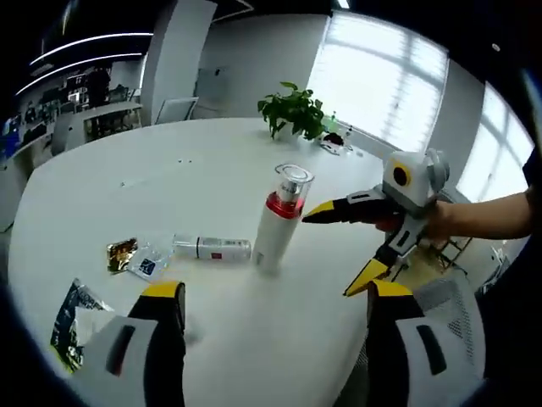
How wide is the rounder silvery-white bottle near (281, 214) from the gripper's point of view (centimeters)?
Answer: 4.3 centimeters
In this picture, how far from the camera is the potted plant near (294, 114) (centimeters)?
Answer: 80.1 centimeters
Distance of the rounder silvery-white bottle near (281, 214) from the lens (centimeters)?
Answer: 20.1 centimeters
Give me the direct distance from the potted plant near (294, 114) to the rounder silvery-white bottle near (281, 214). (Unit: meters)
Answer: 0.752 meters
